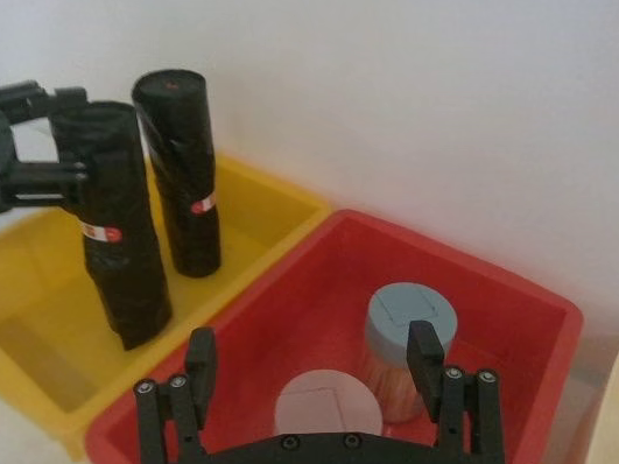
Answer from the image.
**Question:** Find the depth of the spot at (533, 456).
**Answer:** around 216 mm

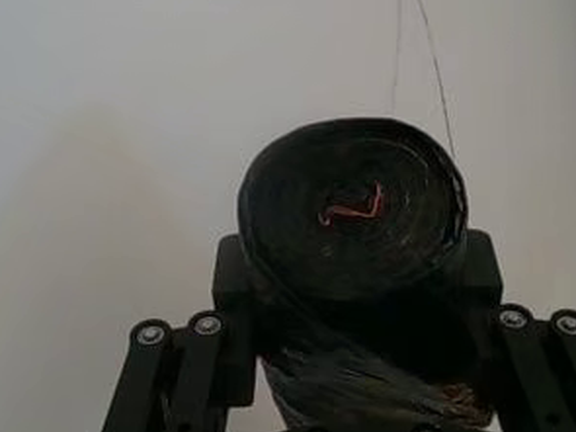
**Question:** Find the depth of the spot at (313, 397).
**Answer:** around 165 mm

